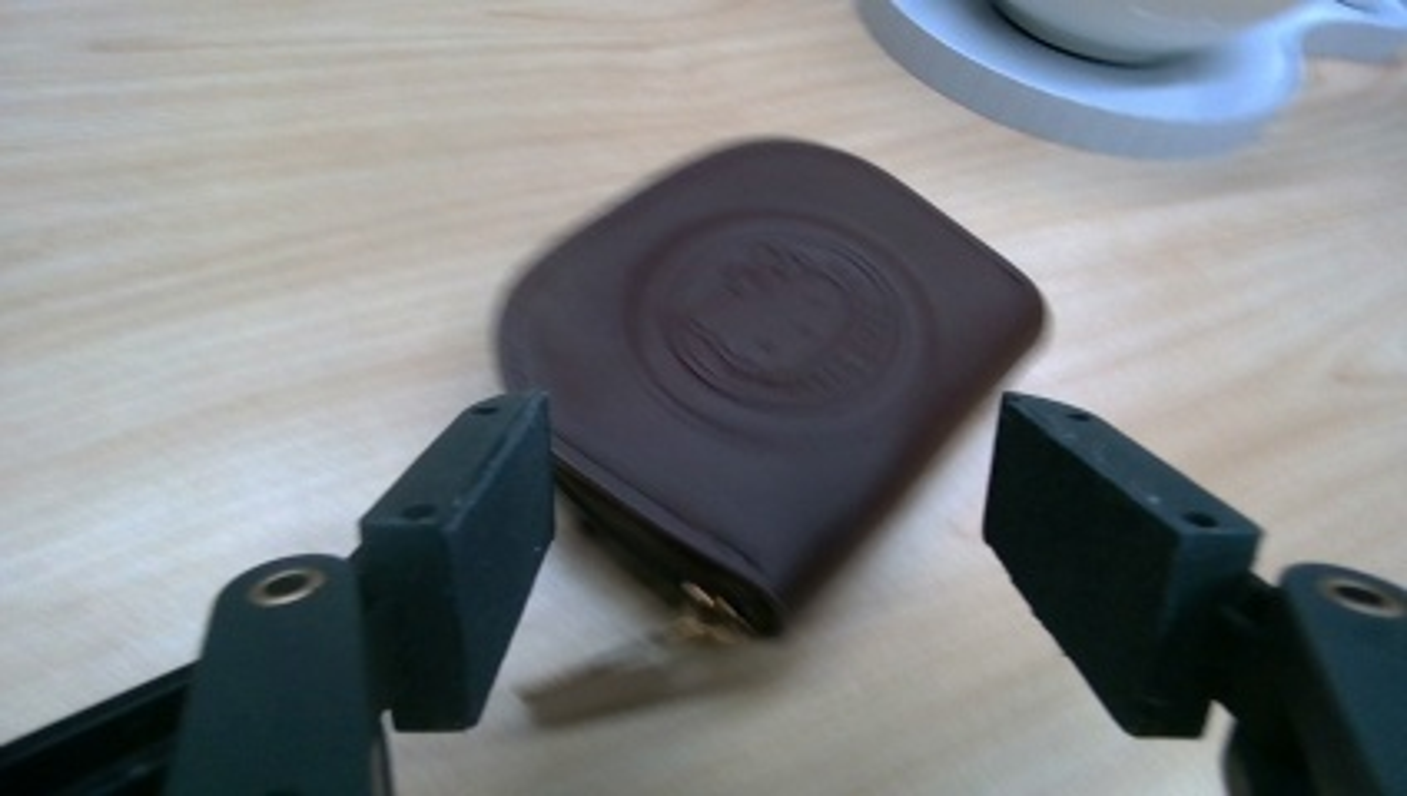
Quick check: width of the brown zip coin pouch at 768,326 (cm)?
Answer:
8.3 centimeters
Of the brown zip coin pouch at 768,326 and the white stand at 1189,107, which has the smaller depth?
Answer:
The brown zip coin pouch
